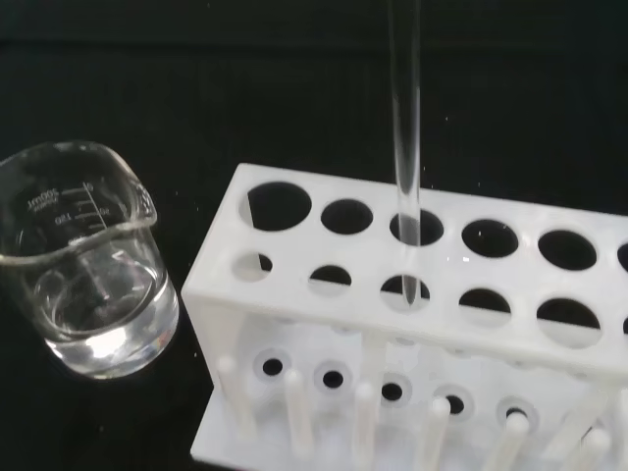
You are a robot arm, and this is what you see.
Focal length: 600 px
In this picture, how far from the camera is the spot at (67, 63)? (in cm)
46.5cm
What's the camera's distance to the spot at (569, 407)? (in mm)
275mm
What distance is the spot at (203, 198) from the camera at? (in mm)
372mm
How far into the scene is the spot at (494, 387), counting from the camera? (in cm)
28.2cm
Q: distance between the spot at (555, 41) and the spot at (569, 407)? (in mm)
300mm
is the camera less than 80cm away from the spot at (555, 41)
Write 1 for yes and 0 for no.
1
